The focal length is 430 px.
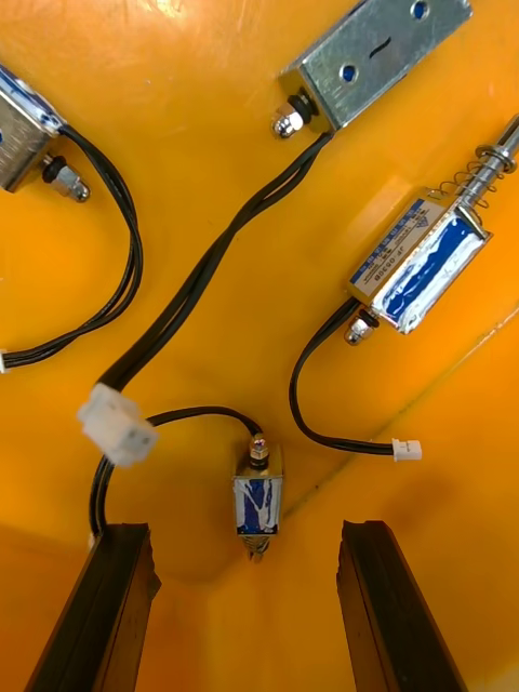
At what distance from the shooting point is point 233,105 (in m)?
0.086

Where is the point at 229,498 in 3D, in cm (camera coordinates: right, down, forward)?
(-0.7, 5.7, 14.7)

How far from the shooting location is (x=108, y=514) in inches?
5.51

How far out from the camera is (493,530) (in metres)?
0.105

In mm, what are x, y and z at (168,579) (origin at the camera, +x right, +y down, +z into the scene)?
(-31, 94, 162)

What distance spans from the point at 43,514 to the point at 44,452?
2.6 centimetres

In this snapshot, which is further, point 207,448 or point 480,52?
point 207,448

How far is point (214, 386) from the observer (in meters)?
0.121

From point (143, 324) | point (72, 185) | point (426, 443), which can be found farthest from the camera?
point (426, 443)

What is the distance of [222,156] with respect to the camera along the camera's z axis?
0.091 metres

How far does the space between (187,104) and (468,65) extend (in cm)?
6.1

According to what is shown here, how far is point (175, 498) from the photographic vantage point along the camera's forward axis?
14.2 cm

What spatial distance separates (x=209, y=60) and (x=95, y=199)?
1.42 inches

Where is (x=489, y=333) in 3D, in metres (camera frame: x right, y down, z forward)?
(0.073, -0.001, 0.129)

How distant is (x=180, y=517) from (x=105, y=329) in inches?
3.05

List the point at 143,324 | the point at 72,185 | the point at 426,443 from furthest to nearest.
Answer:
the point at 426,443
the point at 143,324
the point at 72,185

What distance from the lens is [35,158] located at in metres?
0.072

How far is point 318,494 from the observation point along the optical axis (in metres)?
0.151

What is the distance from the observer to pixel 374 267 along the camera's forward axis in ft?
0.329

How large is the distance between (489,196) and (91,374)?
112 millimetres

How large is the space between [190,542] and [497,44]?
0.169 meters

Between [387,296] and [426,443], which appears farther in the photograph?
[426,443]

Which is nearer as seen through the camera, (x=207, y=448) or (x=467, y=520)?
(x=467, y=520)
